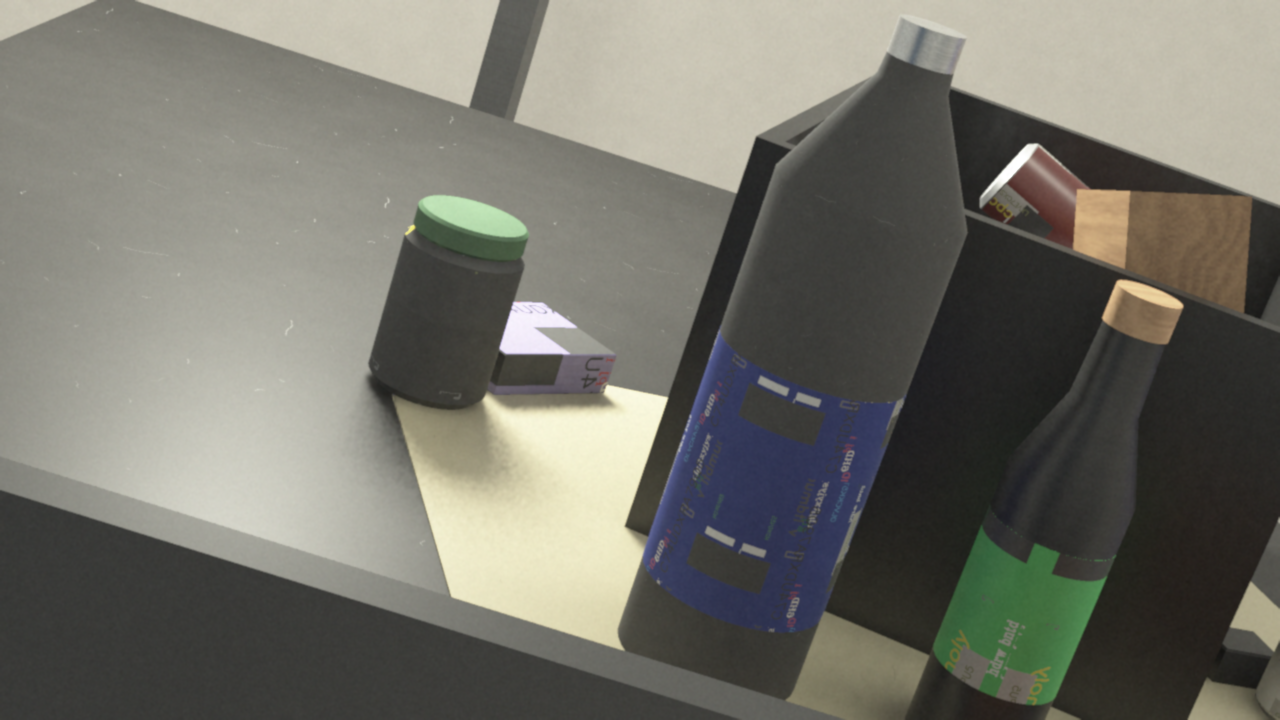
> Compute the depth of the bottle at column 1050, row 531 in camera coordinates. (Unit: cm) Round it.
87 cm
> Where along the depth axis is the jar at column 449, row 303, counting from the camera? (Unit: cm) Round it.
109 cm
> Is it the case that the spot at column 807, row 129 is closer to the camera than the spot at column 894, row 258? Return a boolean.
false
> I need to know which is nearer the camera, the spot at column 750, row 207 or the spot at column 993, row 91.
the spot at column 750, row 207
